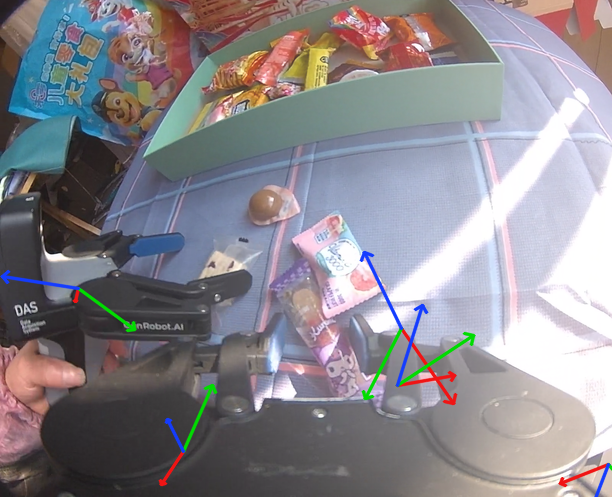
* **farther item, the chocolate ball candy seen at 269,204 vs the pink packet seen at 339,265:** chocolate ball candy
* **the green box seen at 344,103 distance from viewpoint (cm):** 21
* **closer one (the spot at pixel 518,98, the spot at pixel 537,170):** spot at pixel 537,170
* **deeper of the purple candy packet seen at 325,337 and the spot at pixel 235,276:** spot at pixel 235,276
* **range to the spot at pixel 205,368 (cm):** 8
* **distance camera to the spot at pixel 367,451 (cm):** 4
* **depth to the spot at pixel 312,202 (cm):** 23
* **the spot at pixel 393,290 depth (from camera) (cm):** 17
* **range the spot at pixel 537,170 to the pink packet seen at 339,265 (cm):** 17
